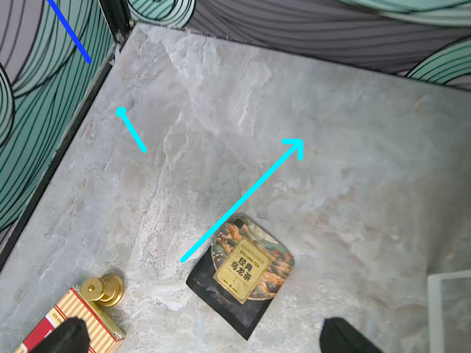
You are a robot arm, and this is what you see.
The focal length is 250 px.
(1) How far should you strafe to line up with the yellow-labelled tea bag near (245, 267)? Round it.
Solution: Laterally, the yellow-labelled tea bag near (245, 267) lies away from the gripper tips by 4cm right.
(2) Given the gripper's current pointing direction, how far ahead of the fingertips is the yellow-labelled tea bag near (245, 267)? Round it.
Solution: The fingertips would draw level with the yellow-labelled tea bag near (245, 267) after a forward move of 13cm.
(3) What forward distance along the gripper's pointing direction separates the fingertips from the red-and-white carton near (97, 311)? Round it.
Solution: Along the tool axis, the red-and-white carton near (97, 311) sits beyond the tool tip by 9cm.
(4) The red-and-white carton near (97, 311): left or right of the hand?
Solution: The red-and-white carton near (97, 311) is positioned to the gripper's left.
